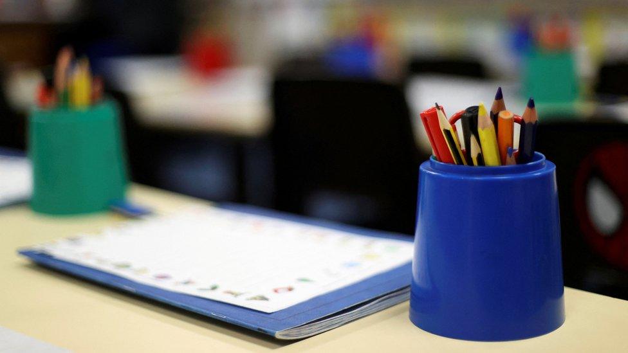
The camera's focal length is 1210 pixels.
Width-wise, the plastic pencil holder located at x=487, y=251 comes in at 9 cm.
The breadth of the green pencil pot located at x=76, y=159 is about 9 cm.
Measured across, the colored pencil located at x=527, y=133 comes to 1 cm.
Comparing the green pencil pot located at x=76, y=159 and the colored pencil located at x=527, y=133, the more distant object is the green pencil pot.
